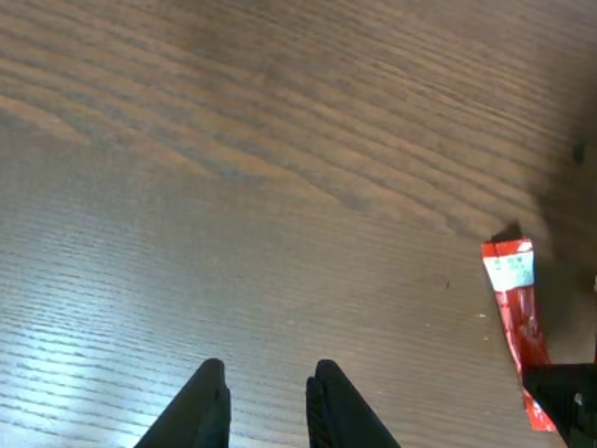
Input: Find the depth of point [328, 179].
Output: about 32.9 centimetres
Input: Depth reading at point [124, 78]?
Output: about 28.6 centimetres
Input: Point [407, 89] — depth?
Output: about 33.7 centimetres
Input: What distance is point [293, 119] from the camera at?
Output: about 31.8 centimetres
